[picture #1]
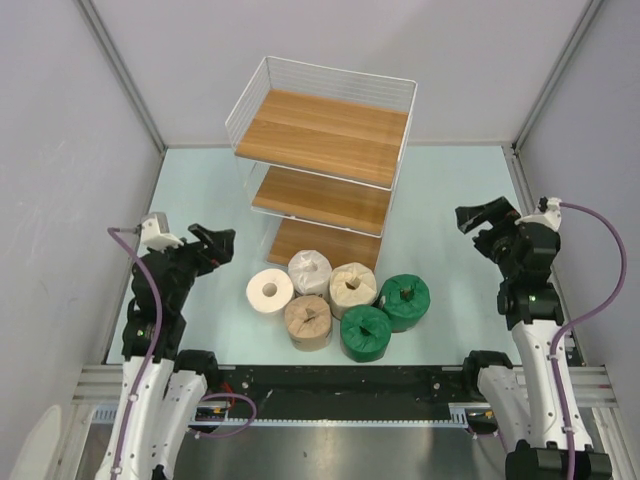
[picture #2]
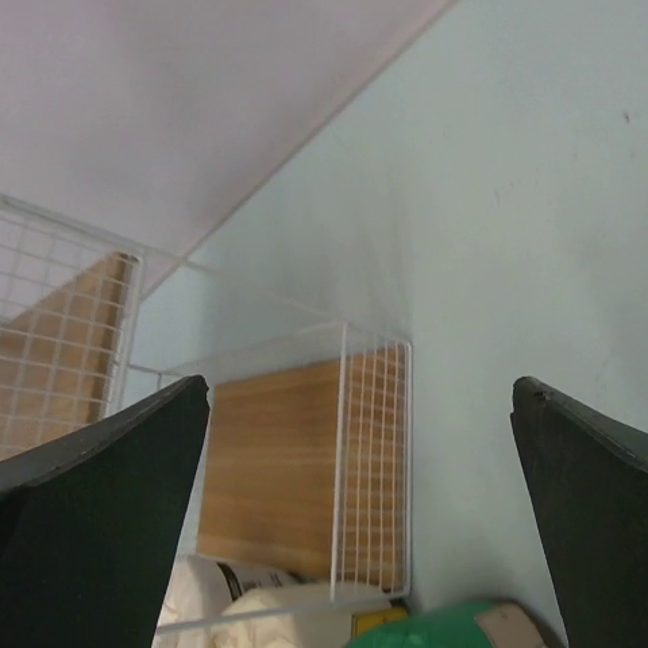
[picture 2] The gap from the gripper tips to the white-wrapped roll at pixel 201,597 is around 344 mm.
